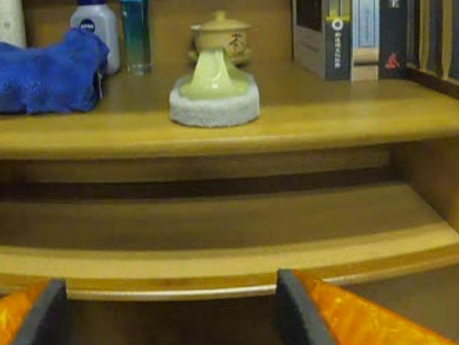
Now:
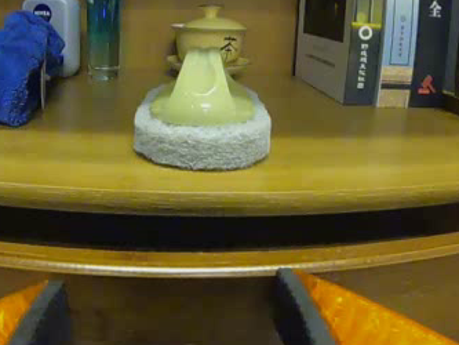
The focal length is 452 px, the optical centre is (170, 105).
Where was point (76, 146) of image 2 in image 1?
[130, 120]
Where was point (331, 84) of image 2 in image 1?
[316, 65]
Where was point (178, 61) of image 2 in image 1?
[196, 56]
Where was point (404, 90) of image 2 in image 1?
[373, 66]
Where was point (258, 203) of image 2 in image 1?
[250, 144]
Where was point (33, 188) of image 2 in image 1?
[111, 144]
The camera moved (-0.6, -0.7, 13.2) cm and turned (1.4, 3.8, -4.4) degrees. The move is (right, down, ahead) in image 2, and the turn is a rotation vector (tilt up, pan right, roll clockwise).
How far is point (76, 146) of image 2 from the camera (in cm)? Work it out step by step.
Match in image 1: (130, 120)
Lens distortion: too large to triangulate
Depth by eye ≈ 25.2 cm
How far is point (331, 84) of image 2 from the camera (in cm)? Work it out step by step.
Match in image 1: (316, 65)
Lens distortion: too large to triangulate
Depth by eye ≈ 41.3 cm
